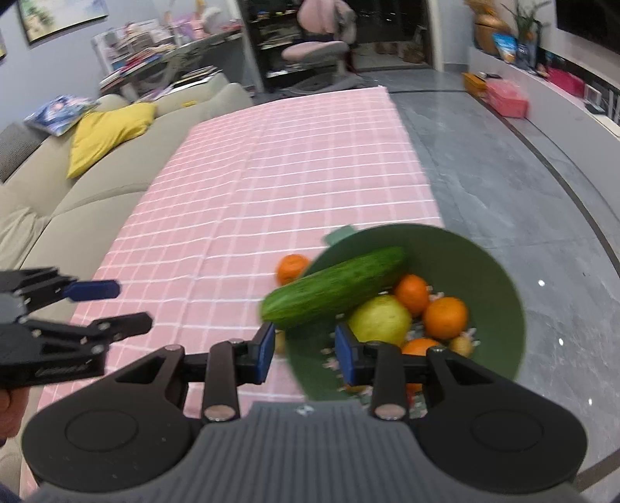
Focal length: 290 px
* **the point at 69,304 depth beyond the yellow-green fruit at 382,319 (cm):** 21.4
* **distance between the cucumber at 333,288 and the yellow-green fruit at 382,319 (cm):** 5.2
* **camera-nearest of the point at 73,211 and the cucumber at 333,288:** cucumber at 333,288
